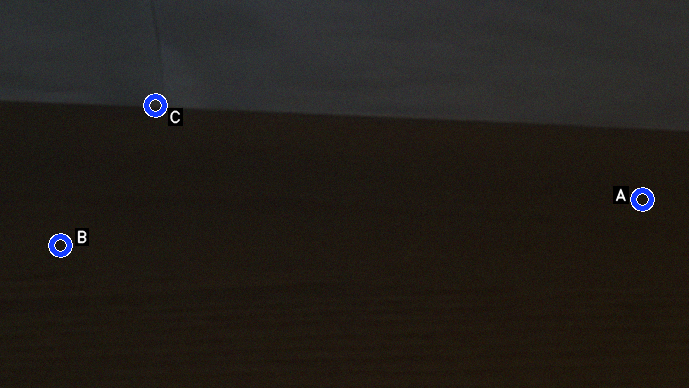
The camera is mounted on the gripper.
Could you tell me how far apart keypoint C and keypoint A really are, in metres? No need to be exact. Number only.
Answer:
0.45
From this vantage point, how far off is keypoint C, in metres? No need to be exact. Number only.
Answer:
0.66
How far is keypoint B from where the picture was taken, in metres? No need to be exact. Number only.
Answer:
0.46
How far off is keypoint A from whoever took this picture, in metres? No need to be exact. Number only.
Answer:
0.51
